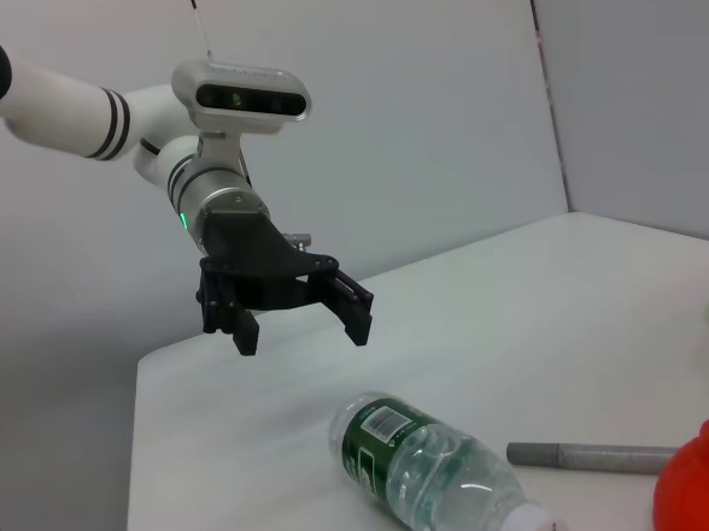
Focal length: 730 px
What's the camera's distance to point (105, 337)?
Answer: approximately 0.874 metres
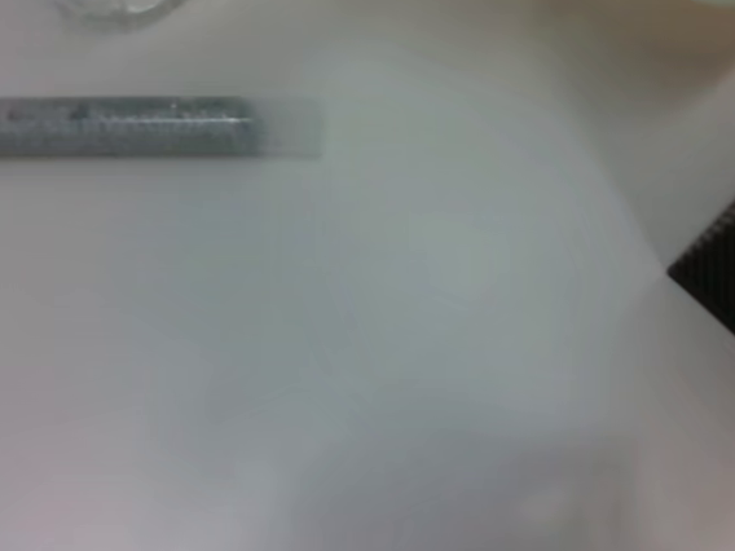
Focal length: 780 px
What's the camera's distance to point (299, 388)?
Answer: approximately 0.200 metres
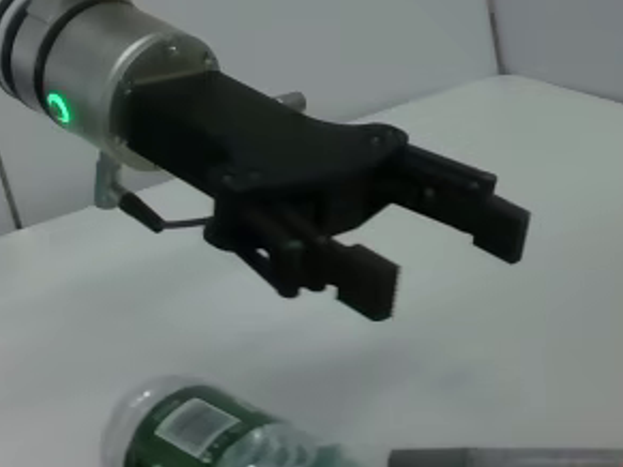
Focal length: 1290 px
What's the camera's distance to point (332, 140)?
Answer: approximately 0.468 metres
